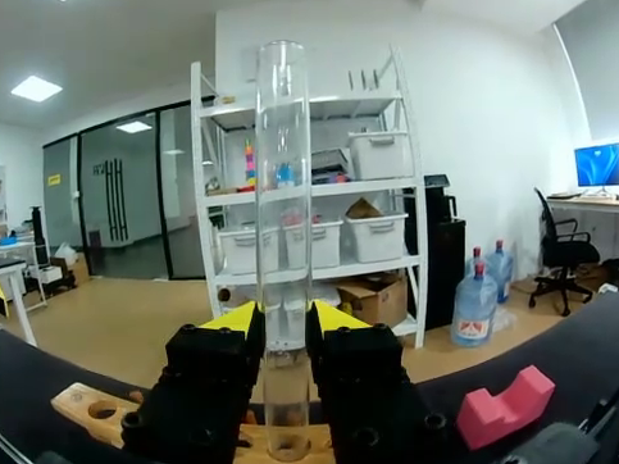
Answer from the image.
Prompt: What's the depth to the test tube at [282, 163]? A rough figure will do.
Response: About 10 centimetres.

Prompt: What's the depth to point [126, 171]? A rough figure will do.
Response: About 296 centimetres.

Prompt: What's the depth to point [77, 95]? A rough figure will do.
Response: About 238 centimetres.

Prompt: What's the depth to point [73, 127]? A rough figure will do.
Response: About 283 centimetres.

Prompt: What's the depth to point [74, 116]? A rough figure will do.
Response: About 277 centimetres.

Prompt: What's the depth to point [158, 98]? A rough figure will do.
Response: About 277 centimetres.

